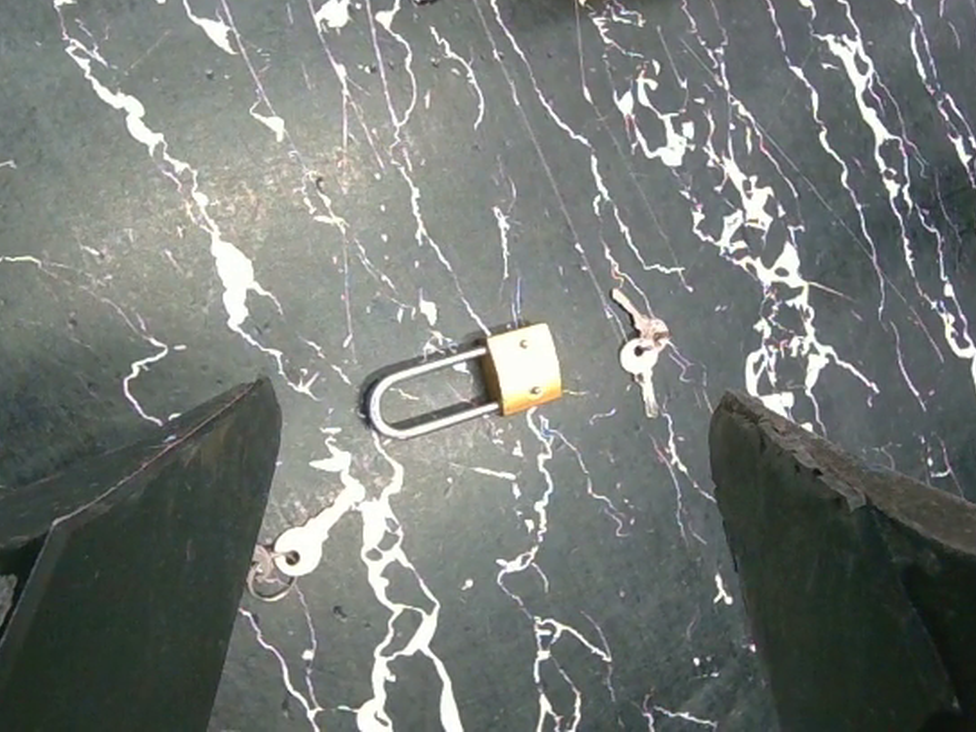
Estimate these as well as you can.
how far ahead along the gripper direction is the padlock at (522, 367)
0.084 m
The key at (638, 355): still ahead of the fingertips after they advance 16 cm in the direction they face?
no
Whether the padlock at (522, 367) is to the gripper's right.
yes
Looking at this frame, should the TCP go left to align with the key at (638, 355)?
no
